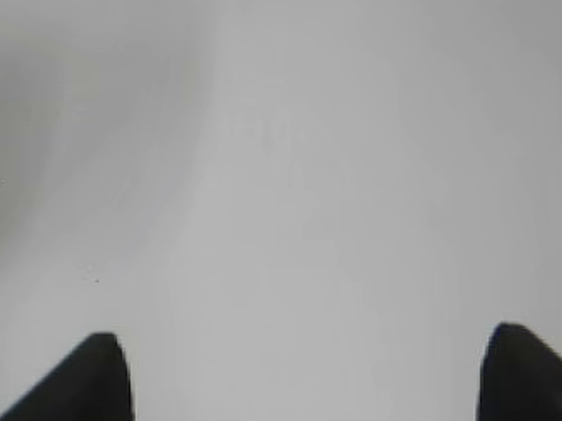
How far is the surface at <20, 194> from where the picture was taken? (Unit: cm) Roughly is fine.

~42 cm

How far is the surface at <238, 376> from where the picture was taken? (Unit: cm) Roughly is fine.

~35 cm

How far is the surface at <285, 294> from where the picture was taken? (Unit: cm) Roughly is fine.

~37 cm

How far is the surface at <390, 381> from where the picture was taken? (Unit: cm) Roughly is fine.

~34 cm

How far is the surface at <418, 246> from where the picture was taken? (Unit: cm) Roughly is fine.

~37 cm

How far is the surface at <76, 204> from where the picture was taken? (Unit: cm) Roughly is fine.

~41 cm

